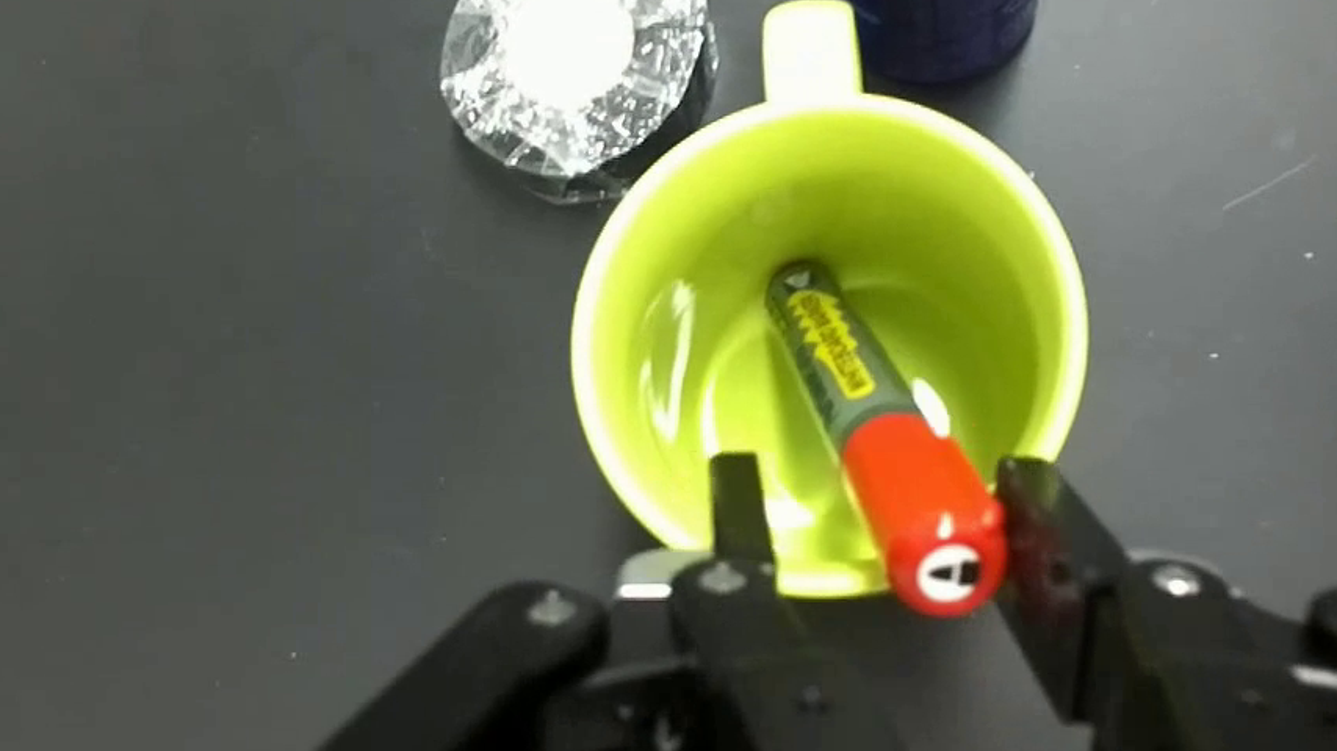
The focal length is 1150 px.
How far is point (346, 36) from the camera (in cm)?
34.0
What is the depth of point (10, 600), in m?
0.332
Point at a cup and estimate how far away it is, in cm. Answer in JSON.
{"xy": [841, 176], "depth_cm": 22.5}
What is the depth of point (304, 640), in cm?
31.0
